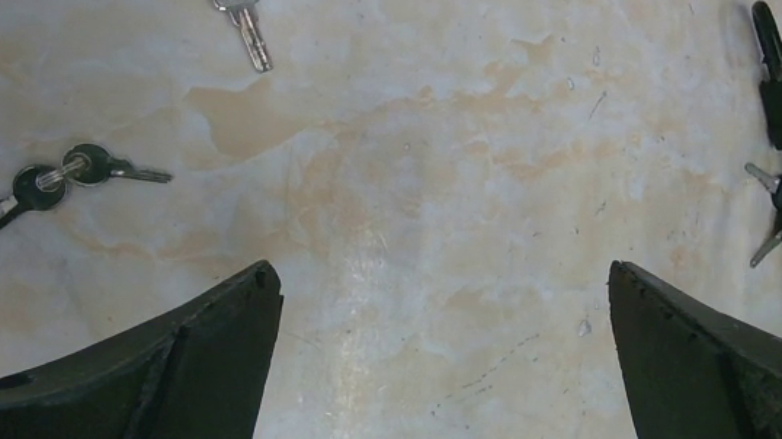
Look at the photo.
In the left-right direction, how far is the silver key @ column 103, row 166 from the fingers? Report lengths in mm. 113mm to the left
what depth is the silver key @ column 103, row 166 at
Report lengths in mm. roughly 186mm
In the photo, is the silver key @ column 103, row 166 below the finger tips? no
